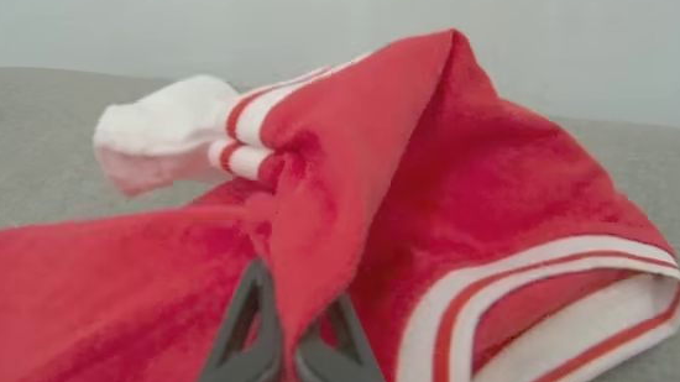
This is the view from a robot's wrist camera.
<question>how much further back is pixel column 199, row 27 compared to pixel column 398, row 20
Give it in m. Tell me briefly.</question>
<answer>By about 0.093 m.</answer>
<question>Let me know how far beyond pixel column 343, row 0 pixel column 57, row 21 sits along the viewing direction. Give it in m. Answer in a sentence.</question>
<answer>Pixel column 57, row 21 is farther by 0.159 m.</answer>
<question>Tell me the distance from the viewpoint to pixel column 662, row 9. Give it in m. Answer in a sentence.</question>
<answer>The camera is 0.455 m from pixel column 662, row 9.</answer>
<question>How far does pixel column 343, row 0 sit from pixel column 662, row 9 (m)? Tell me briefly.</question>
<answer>Roughly 0.251 m in a straight line.</answer>
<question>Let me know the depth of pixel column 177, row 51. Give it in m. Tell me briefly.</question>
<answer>0.661 m.</answer>
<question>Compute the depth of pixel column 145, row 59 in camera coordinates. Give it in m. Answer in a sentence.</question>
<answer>The depth is 0.686 m.</answer>
